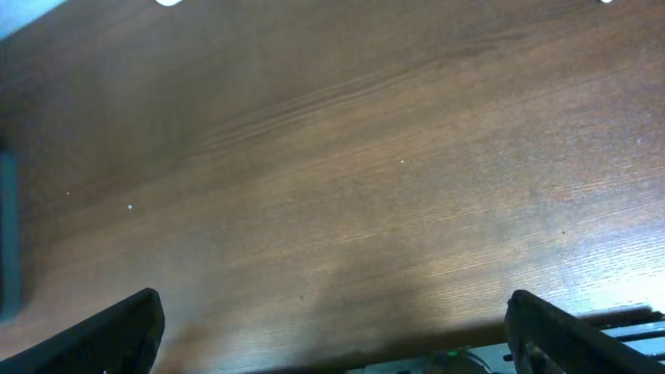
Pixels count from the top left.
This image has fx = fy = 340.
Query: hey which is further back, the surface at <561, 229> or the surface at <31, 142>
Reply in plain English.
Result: Between the surface at <31, 142> and the surface at <561, 229>, the one that lies farther from the camera is the surface at <31, 142>.
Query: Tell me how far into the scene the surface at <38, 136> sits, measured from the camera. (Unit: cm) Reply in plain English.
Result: The distance between the camera and the surface at <38, 136> comes out to 64 cm.
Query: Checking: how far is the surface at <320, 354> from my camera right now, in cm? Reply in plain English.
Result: The surface at <320, 354> appears at a camera distance of 42 cm.
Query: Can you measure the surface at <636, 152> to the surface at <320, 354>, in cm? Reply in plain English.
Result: Measured in 3D, the distance from the surface at <636, 152> to the surface at <320, 354> is 42 cm.
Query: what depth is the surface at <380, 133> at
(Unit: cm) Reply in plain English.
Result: The surface at <380, 133> has a depth from the camera of 43 cm.
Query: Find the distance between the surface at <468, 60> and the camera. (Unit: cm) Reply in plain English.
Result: The distance between the camera and the surface at <468, 60> comes out to 41 cm.
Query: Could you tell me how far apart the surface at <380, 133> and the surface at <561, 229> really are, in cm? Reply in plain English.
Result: Straight-line distance, the surface at <380, 133> to the surface at <561, 229>: 23 cm.
